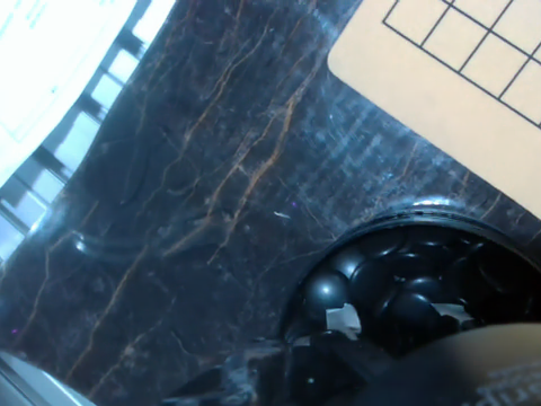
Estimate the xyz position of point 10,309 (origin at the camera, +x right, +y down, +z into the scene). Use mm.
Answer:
(-158, 65, 323)

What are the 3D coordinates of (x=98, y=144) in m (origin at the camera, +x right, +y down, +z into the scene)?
(-0.102, -0.034, 0.312)

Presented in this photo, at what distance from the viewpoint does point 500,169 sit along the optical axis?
240mm

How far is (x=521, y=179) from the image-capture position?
23.7cm

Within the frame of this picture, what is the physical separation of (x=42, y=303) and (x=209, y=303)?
0.11 meters

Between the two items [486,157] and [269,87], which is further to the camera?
[269,87]

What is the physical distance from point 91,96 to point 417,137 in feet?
0.63

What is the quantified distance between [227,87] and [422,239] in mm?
139

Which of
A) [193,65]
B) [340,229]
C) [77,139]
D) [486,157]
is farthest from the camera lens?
[77,139]

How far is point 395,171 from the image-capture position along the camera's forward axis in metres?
0.26

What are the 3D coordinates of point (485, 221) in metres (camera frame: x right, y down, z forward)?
(0.101, 0.009, 0.235)

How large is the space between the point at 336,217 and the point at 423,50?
0.309 ft

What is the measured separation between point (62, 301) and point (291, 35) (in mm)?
211

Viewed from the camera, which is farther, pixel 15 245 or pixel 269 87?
pixel 15 245

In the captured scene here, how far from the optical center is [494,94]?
23.9cm

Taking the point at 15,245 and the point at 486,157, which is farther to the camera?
the point at 15,245

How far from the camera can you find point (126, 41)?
302mm

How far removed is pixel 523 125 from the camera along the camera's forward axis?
236 millimetres

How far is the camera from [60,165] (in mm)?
325

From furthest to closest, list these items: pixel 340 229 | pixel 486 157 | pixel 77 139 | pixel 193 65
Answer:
pixel 77 139, pixel 193 65, pixel 340 229, pixel 486 157

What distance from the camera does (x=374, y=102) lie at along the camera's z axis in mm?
257

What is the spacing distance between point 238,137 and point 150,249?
86 millimetres

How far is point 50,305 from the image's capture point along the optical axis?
0.33 metres
